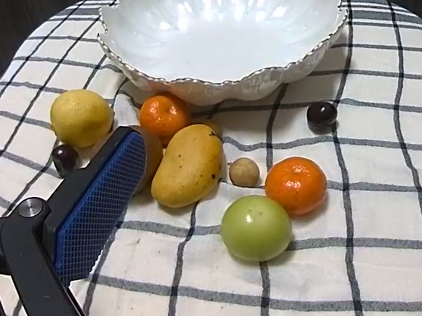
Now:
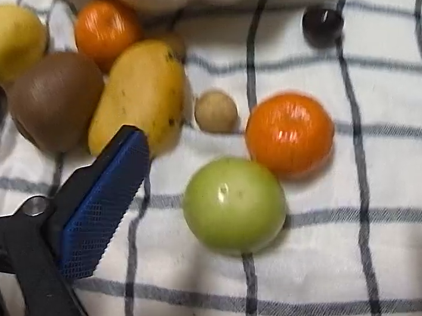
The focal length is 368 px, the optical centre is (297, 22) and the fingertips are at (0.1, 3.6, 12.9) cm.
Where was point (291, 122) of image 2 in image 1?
[296, 174]
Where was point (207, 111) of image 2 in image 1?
[238, 170]
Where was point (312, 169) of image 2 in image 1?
[311, 208]
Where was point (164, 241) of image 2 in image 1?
[203, 256]
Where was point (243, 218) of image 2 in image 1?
[260, 231]
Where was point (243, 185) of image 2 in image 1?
[261, 209]
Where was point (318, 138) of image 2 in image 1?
[315, 184]
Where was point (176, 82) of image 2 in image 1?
[216, 151]
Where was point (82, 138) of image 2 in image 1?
[145, 187]
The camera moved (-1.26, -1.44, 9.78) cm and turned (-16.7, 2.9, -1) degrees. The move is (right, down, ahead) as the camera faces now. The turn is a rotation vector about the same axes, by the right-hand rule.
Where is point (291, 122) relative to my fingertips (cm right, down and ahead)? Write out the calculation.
Match in image 1: (296, 174)
Lens distortion: too large to triangulate
Estimated depth: about 17.6 cm
Right of the camera: about -0.3 cm
Down from the camera: about 5.0 cm
From the fingertips = (right, down, depth) - fingertips = (-0.3, 5.0, 17.6) - (0.1, 3.6, 12.9) = (-0.4, 1.4, 4.7) cm
Between the fingers? no
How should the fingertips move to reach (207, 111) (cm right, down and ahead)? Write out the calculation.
Match in image 1: (238, 170)
Lens distortion: too large to triangulate
Estimated depth: about 19.1 cm
Right of the camera: about -4.9 cm
Down from the camera: about 4.9 cm
From the fingertips = (right, down, depth) - fingertips = (-4.9, 4.9, 19.1) - (0.1, 3.6, 12.9) = (-5.0, 1.3, 6.2) cm
Between the fingers? no
